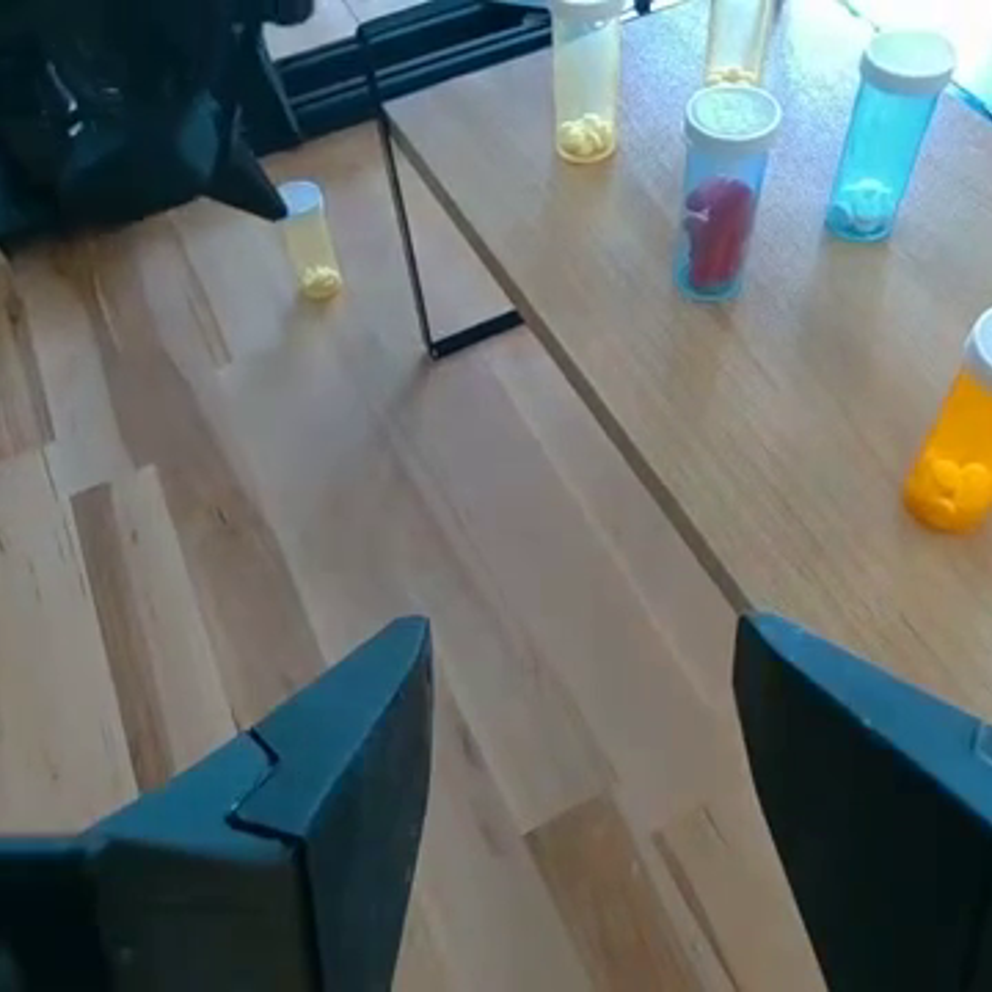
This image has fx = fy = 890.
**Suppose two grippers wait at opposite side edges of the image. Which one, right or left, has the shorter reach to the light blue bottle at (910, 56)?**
Right

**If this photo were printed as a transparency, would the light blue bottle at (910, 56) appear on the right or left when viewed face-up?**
Right

